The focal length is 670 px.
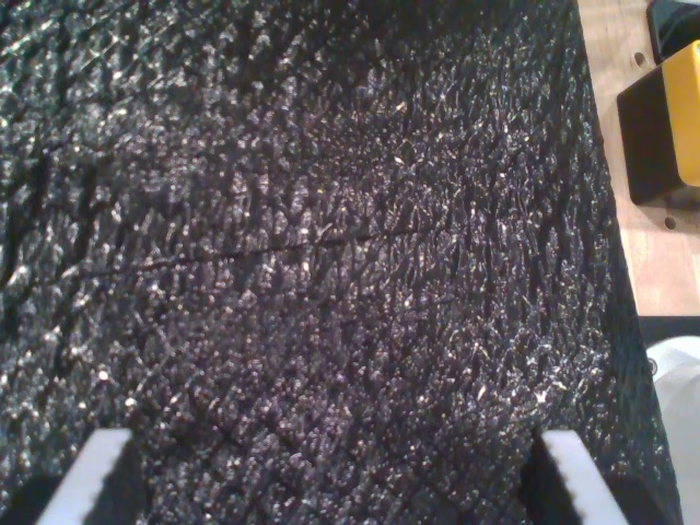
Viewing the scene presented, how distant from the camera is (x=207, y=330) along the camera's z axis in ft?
0.619

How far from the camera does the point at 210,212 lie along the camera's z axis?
200 mm

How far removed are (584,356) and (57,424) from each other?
16.3 centimetres

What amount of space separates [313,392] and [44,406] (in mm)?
71

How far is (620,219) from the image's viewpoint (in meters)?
0.361

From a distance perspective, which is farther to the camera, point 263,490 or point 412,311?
point 412,311

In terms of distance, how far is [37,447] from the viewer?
0.168m

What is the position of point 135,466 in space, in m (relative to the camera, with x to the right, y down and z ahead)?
(-0.040, 0.037, 0.124)

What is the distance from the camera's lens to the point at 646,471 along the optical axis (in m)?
0.224

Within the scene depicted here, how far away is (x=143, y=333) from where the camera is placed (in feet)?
0.601

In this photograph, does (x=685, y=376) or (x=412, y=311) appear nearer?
(x=412, y=311)

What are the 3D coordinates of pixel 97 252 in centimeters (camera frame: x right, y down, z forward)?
(-7.0, -0.4, 18.6)

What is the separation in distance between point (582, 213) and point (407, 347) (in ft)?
0.303

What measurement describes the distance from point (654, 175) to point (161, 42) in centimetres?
25.9

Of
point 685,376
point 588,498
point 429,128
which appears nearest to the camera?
point 588,498

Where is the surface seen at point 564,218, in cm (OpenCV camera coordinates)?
(7.8, -1.8, 24.5)

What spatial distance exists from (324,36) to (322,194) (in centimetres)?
6.0

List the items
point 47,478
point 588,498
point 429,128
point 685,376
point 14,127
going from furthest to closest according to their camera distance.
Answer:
point 685,376
point 429,128
point 14,127
point 47,478
point 588,498

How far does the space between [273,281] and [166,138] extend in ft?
0.179

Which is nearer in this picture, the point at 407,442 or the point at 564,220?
the point at 407,442

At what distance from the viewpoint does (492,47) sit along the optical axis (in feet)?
0.847

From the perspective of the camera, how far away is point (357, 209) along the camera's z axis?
21.6cm

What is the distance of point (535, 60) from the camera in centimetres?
26.5
